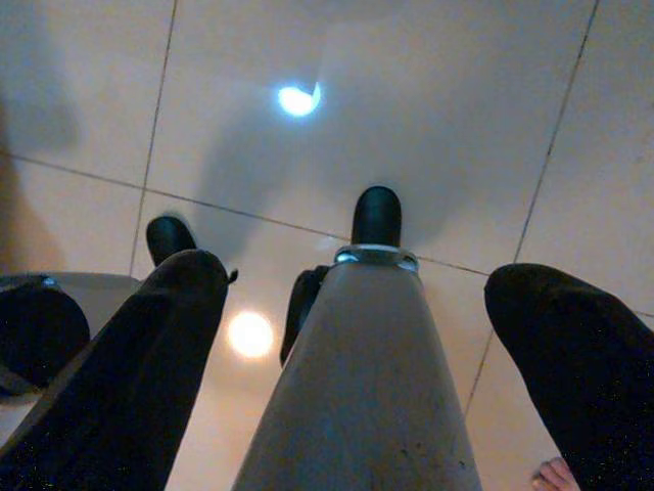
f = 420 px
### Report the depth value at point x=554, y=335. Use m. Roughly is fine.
Roughly 0.08 m

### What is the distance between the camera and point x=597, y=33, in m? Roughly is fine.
Roughly 0.51 m

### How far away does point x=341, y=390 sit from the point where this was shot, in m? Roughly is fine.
Roughly 0.13 m

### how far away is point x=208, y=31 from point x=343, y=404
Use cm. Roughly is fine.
Roughly 58 cm

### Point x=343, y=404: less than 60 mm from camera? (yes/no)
No

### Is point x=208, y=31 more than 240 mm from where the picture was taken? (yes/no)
Yes

